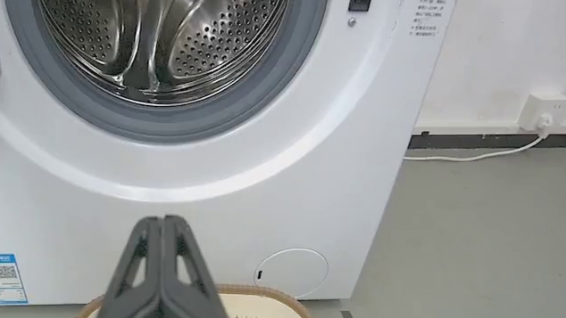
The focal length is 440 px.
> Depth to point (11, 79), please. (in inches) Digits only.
17.7
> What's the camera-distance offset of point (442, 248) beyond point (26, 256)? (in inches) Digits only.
15.6
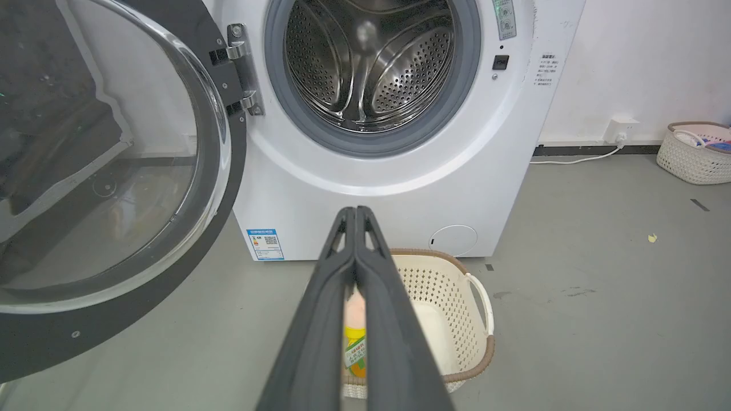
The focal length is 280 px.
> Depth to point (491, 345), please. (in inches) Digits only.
15.8
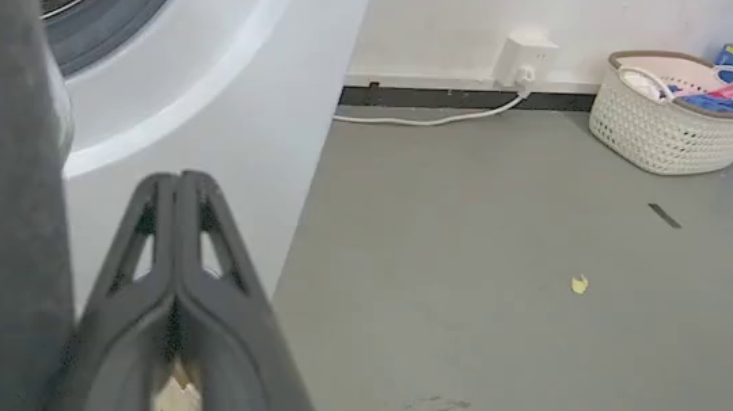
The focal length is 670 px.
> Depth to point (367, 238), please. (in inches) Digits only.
38.3
